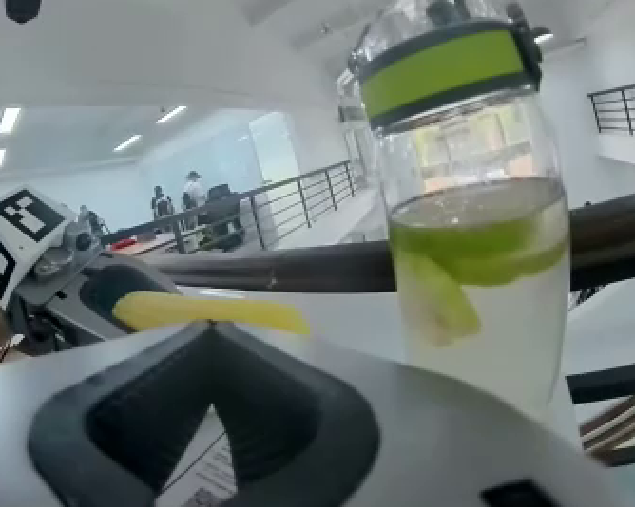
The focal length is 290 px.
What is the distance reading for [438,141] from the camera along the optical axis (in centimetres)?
9.2

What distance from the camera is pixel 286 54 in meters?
4.224

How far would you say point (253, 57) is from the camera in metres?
3.446

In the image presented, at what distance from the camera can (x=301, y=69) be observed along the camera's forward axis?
4.659m

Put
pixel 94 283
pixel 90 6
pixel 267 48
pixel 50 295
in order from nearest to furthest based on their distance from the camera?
pixel 50 295 < pixel 94 283 < pixel 90 6 < pixel 267 48

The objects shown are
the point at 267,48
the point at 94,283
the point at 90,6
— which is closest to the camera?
the point at 94,283

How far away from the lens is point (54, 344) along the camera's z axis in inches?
7.35

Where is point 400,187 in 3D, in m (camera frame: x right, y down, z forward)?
(0.032, -0.024, 0.110)

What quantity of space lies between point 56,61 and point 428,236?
8.629 feet

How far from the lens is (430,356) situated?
0.126 m

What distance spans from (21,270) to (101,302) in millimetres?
85

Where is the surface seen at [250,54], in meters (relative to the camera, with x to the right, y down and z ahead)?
(-0.817, -2.830, 3.379)

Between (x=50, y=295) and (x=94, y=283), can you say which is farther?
(x=94, y=283)

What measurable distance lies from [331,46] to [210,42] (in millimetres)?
2995

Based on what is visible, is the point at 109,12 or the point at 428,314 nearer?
the point at 428,314

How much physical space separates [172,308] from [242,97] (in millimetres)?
3776

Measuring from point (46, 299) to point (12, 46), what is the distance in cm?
244.9

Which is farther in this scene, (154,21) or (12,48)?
(154,21)

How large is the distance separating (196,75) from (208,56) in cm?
40.8

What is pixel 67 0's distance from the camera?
3.757 feet

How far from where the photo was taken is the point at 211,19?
8.899 feet

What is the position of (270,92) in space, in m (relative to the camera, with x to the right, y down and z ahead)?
(-0.582, -2.363, 3.772)

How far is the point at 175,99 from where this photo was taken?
2.383 meters
